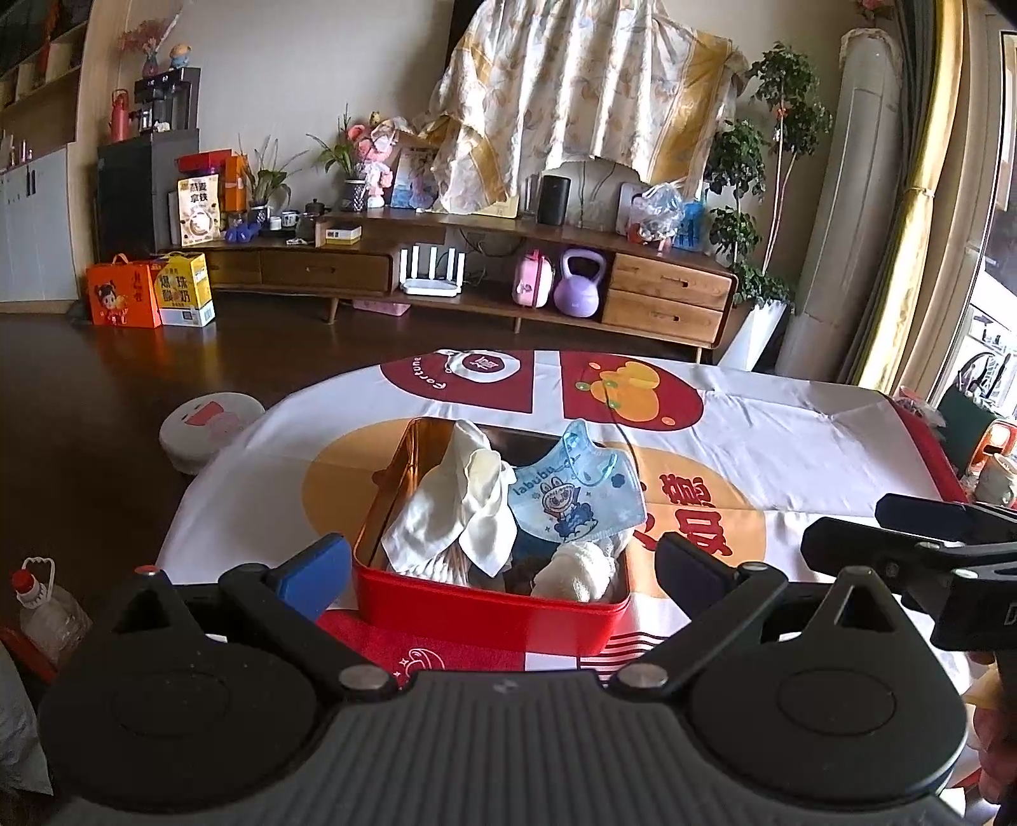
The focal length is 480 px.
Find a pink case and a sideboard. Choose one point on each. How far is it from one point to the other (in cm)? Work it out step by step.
Pink case: at (530, 279), depth: about 176.1 cm
Sideboard: at (307, 273), depth: about 174.6 cm
Offset across the image: about 89.4 cm
Depth offset = 176.1 - 174.6 = 1.5 cm
Straight-line distance = sqrt(offset across the image^2 + depth offset^2) = sqrt(89.4^2 + 1.5^2) = 89.4 cm
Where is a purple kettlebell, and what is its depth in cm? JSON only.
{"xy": [578, 283], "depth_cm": 176.1}
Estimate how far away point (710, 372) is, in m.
0.756
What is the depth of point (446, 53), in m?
1.509
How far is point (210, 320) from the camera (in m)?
1.799
